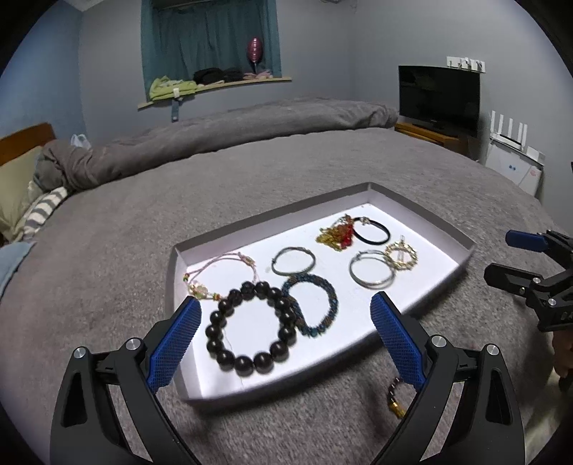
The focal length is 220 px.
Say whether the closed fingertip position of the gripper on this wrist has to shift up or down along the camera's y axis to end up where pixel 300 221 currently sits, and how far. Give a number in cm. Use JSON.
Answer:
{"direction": "up", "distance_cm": 5.5}

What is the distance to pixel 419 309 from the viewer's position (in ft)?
0.525

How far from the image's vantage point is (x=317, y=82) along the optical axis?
2023 millimetres

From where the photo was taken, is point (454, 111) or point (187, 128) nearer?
point (187, 128)

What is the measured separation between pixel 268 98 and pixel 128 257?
7.395 feet

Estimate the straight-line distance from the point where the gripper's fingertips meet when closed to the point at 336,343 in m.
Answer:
0.068

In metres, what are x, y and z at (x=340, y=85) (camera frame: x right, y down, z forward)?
(0.632, -1.782, 2.106)

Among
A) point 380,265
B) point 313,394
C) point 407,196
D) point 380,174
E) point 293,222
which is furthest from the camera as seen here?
point 380,174

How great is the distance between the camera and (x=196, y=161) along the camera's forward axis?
643 millimetres

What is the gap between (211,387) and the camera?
5.13 inches

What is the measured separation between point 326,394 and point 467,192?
1.466 feet

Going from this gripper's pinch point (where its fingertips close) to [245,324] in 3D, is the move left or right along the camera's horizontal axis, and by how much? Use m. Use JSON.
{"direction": "left", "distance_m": 0.035}

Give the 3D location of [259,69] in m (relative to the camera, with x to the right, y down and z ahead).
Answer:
(-0.326, -2.048, 2.122)

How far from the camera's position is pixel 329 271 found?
0.224m

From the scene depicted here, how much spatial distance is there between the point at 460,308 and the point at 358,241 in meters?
0.144

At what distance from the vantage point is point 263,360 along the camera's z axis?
5.42 inches

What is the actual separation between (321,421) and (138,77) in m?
2.523

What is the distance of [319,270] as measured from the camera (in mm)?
226

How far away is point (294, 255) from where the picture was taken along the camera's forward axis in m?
0.251

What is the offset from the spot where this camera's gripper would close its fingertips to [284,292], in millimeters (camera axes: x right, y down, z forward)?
(-2, 16, 69)

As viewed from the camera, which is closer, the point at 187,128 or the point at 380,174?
the point at 380,174

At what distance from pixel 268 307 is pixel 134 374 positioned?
0.150m

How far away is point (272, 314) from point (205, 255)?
0.122 m

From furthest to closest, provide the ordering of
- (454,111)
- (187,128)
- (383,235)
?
(454,111), (187,128), (383,235)

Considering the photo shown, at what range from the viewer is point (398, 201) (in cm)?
27.0

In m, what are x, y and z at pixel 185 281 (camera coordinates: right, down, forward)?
(-0.108, 0.048, 0.215)
